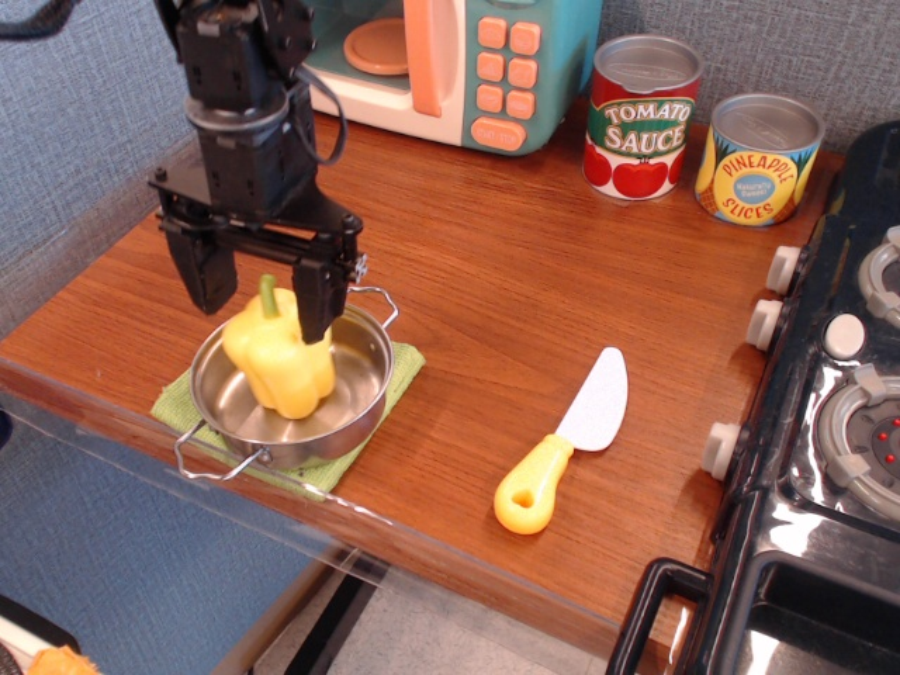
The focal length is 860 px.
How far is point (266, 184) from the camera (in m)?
0.348
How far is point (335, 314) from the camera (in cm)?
40.7
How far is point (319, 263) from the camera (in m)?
0.359
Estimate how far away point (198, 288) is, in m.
0.398
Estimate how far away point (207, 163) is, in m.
0.349
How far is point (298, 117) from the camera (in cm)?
35.8
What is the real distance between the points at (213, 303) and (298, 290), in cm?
6.2
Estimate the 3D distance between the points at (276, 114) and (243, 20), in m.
0.036
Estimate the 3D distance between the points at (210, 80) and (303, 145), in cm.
5.6
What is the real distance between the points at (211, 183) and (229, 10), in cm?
7.1
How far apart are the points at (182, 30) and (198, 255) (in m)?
0.109
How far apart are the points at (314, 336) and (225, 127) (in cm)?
10.6
